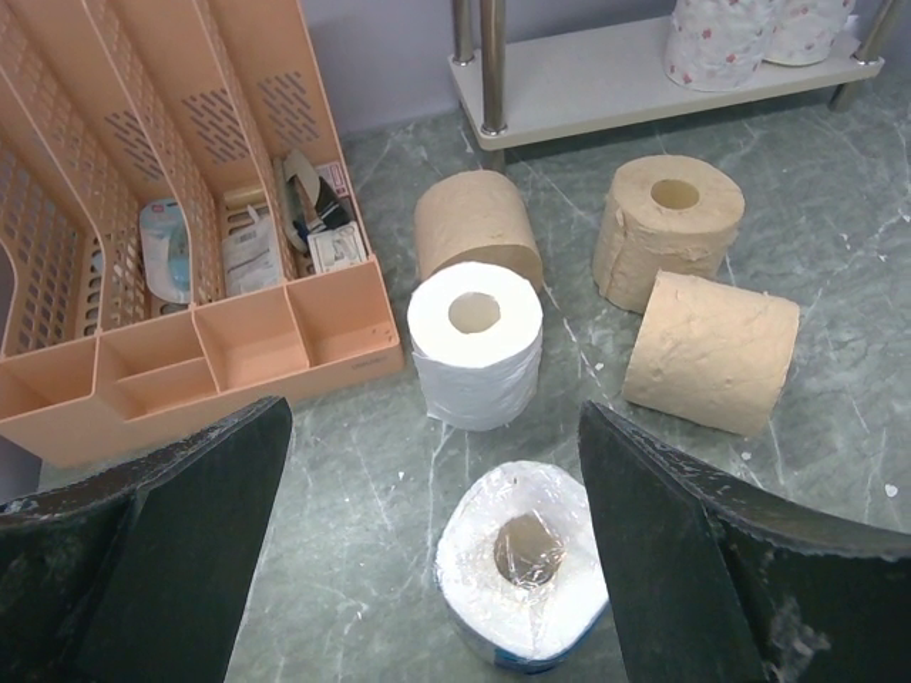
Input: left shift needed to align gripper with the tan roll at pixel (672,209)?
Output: No
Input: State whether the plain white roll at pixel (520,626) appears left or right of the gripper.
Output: The answer is right.
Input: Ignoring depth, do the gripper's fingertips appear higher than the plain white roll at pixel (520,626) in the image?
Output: Yes.
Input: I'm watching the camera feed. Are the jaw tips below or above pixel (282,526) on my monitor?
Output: The jaw tips appear above pixel (282,526) in the image.
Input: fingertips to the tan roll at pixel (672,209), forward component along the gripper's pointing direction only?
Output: I'd say 0.319 m.
